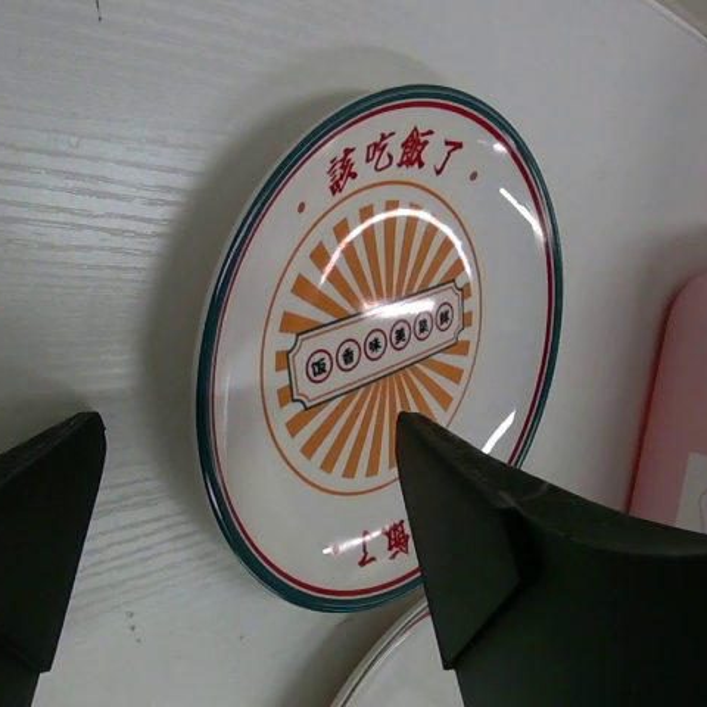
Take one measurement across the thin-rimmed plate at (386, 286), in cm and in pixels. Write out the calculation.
True size ≈ 17.2 cm
Edges: (317, 609), (438, 87)
Size in pixels = √((438 - 317)² + (609 - 87)²) = 536 px
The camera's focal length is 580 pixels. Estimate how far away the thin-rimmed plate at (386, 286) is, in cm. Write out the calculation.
Distance from the camera = focal length × true size / size in pixels = 580 × 17.2 / 536 = 18.6 cm
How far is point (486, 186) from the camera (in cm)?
21.4
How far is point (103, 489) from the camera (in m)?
0.155
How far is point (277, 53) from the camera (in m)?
0.159
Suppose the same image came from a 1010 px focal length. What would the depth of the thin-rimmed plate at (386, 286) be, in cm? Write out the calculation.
Distance from the camera = focal length × true size / size in pixels = 1010 × 17.2 / 536 = 32.4 cm
